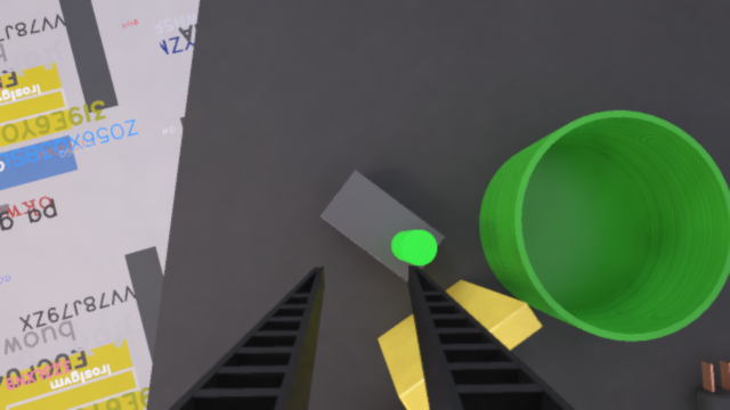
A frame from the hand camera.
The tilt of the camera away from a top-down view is 6 degrees.
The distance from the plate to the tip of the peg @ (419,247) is 40 millimeters.
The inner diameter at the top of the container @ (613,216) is 115 millimeters.
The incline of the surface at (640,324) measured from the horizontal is 88 degrees.
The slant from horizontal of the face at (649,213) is 87 degrees.
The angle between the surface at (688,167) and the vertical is 2 degrees.
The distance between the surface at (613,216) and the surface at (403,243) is 168 millimeters.
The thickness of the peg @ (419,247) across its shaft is 17 millimeters.
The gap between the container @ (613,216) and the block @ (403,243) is 30 millimeters.
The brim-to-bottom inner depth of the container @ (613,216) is 58 millimeters.
